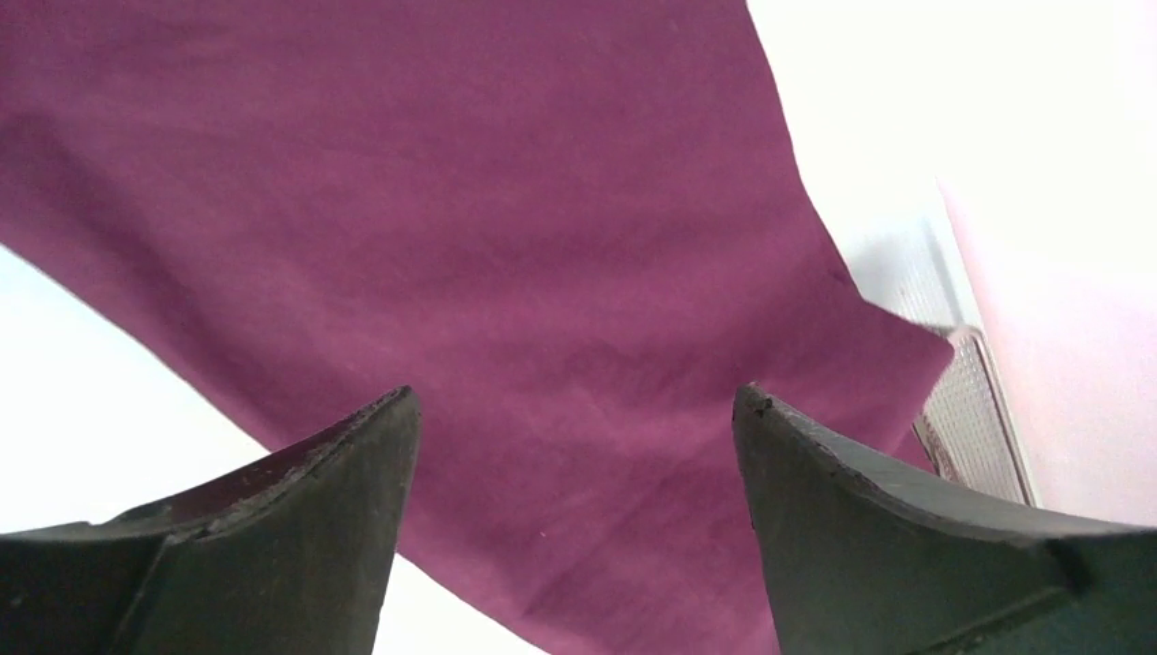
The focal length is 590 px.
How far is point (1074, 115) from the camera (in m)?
0.330
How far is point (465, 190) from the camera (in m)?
0.249
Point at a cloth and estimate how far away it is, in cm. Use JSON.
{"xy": [452, 197], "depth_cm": 24.7}
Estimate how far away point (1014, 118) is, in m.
0.354
